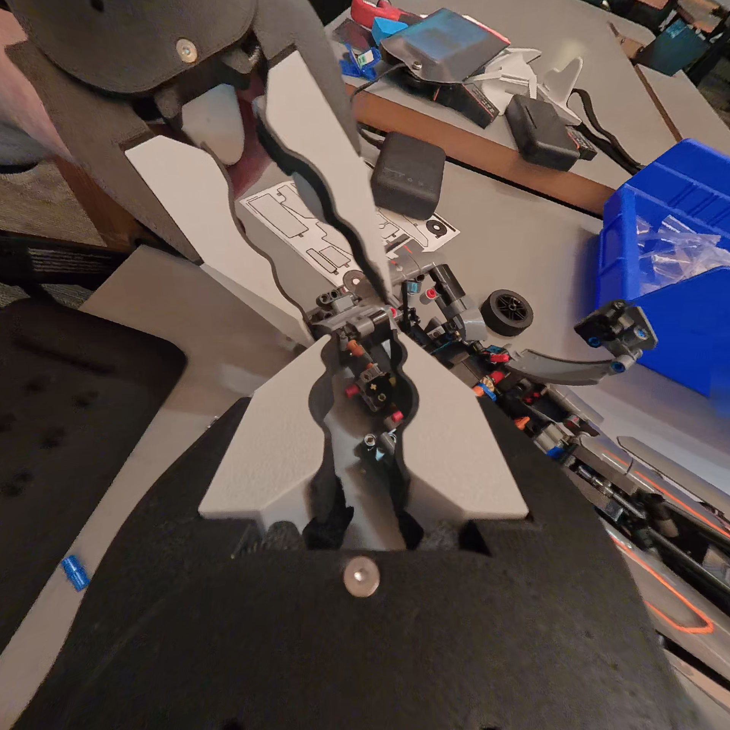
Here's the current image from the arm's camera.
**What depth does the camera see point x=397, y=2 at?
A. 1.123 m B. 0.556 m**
B

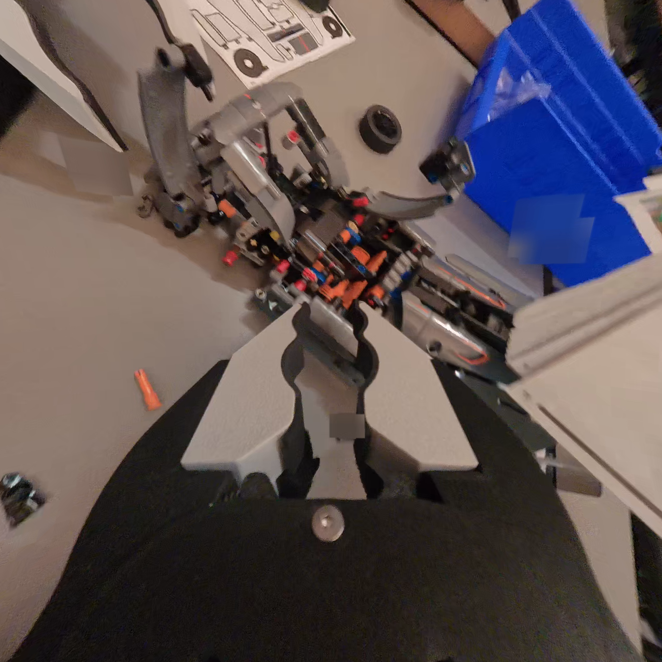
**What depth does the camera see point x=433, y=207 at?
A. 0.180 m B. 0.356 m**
A

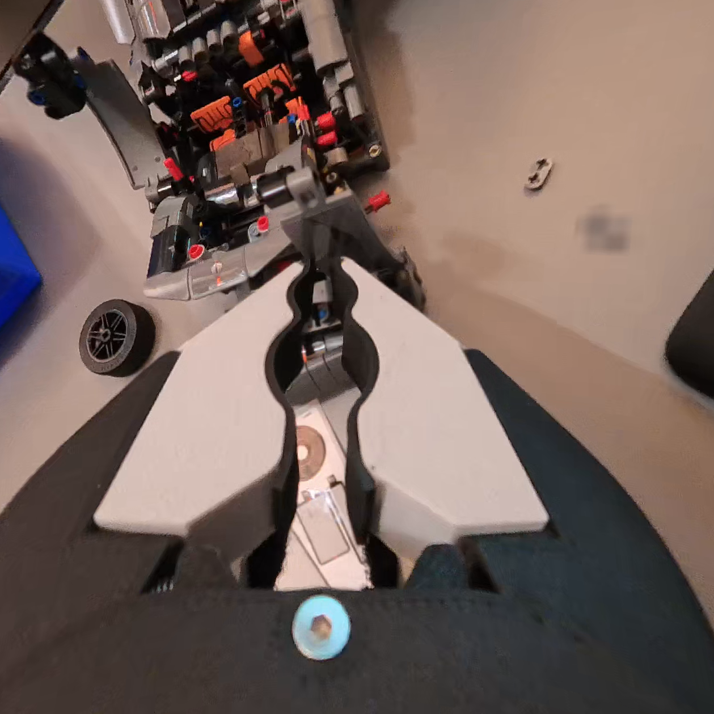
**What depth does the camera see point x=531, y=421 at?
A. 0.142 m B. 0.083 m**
B

